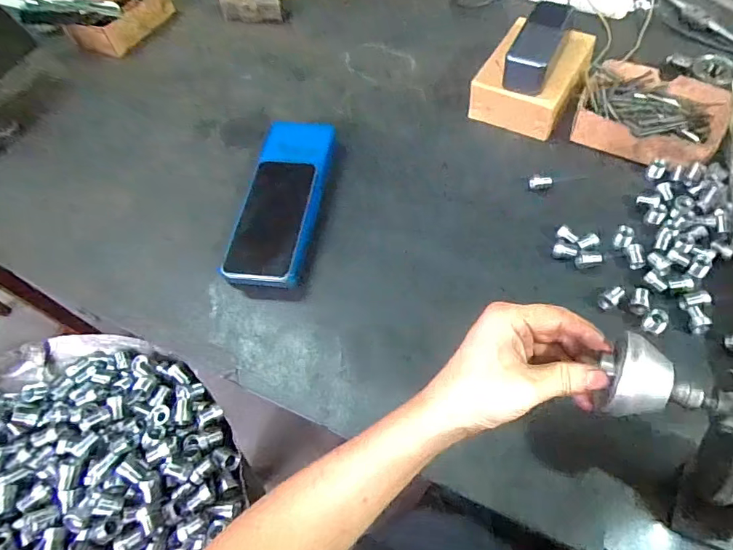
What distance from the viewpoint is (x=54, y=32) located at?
0.812 meters

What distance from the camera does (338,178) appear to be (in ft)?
2.040

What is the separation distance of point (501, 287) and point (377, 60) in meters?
0.461

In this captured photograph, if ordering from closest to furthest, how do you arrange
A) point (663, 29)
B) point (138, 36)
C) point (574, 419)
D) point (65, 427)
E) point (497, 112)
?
1. point (574, 419)
2. point (65, 427)
3. point (497, 112)
4. point (663, 29)
5. point (138, 36)

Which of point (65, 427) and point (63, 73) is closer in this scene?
point (65, 427)

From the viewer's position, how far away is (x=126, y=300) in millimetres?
652

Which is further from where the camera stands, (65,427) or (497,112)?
(497,112)

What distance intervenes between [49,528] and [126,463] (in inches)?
2.91

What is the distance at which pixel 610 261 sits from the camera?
52.3 centimetres

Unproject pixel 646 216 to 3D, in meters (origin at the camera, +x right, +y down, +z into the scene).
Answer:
(0.332, -0.070, 0.544)

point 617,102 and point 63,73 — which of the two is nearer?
point 617,102

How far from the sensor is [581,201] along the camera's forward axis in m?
0.573

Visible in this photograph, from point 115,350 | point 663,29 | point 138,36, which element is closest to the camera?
point 115,350

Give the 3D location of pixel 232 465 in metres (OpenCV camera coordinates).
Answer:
(-0.134, 0.191, 0.489)

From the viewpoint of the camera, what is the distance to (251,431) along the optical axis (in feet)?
3.193

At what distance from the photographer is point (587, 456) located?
41.8cm

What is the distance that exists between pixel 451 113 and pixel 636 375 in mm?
504

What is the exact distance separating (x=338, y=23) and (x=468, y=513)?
0.791m

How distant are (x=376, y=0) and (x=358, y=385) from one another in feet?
2.333

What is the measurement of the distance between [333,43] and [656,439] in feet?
2.424

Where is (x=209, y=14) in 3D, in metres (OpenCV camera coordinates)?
(-0.304, -0.509, 0.925)

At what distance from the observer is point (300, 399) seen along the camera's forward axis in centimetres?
48.3

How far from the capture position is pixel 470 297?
523 mm
